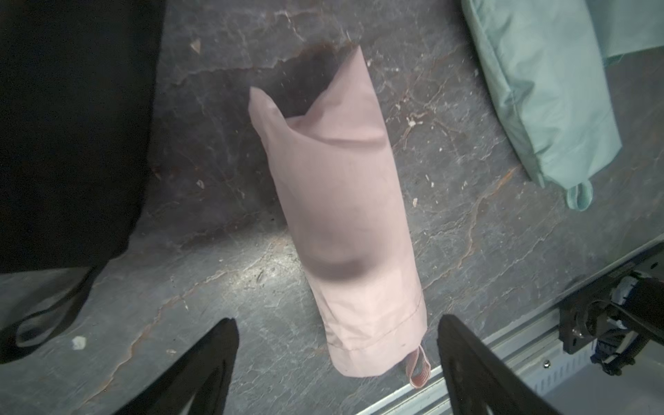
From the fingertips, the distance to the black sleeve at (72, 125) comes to 126 mm.
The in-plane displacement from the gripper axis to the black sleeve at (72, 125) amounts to 99 mm left and 73 mm up.
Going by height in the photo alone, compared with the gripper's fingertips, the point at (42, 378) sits lower.
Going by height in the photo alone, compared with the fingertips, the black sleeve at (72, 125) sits higher.
